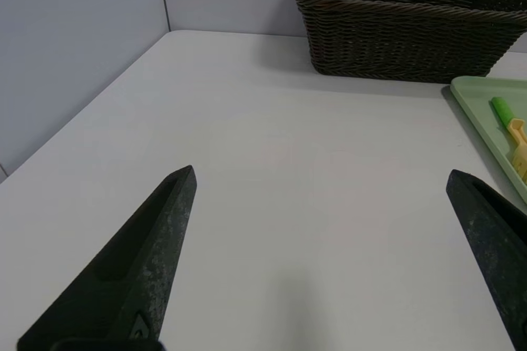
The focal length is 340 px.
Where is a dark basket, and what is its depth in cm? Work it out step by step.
Position in the image: (408, 38)
Endpoints: (308, 39), (516, 39)
Apparent span = 516 - 308 = 208 px
True span ≈ 24.5 cm
Distance = focal length · true span / apparent span = 340 · 24.5 / 208 = 40.0 cm
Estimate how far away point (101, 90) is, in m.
0.403
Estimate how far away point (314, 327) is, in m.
0.190
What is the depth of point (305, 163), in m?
0.306
